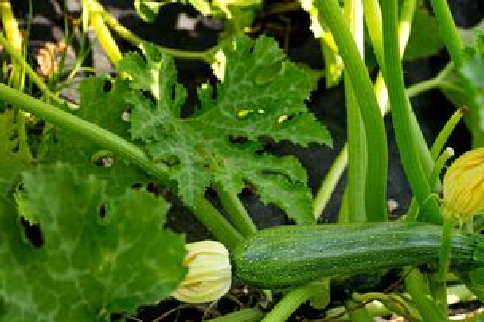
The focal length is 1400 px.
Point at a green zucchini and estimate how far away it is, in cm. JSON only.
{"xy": [351, 251], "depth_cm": 108.5}
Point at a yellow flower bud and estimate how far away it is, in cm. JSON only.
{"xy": [473, 180], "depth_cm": 102.8}
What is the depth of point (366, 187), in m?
1.14
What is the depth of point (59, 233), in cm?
90.9
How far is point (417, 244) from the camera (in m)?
1.09
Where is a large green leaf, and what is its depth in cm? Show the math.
Pixel: (228, 123)
Edges: (121, 67), (328, 142)
Size in pixels = √((328 - 121)² + (142 - 67)²) = 220 px
Actual size ≈ 17.6 cm
Depth = focal length · actual size / size in pixels = 1400 · 17.6 / 220 = 112.0 cm
